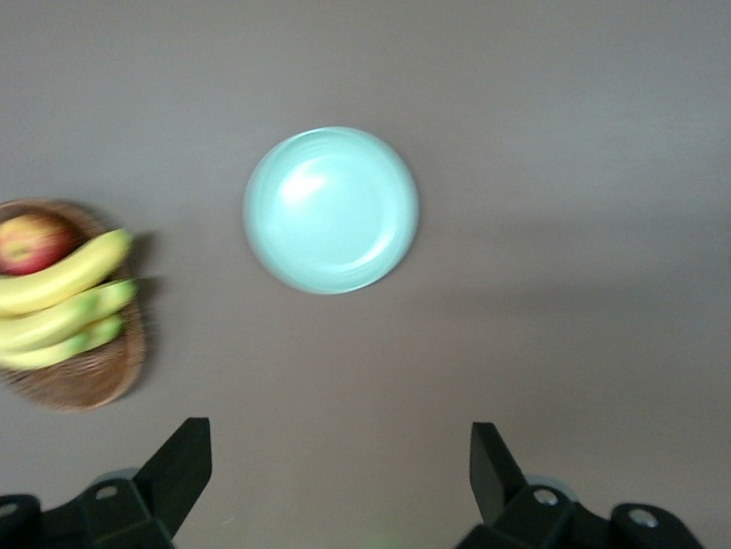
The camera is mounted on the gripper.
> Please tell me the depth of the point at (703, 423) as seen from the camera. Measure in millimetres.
619 mm
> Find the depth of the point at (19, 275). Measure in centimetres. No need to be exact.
51 cm
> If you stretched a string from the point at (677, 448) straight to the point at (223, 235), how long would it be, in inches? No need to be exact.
28 in
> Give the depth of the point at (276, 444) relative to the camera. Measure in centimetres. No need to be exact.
63 cm
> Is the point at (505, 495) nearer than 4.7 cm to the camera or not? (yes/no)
no
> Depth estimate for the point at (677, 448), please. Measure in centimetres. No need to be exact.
63 cm
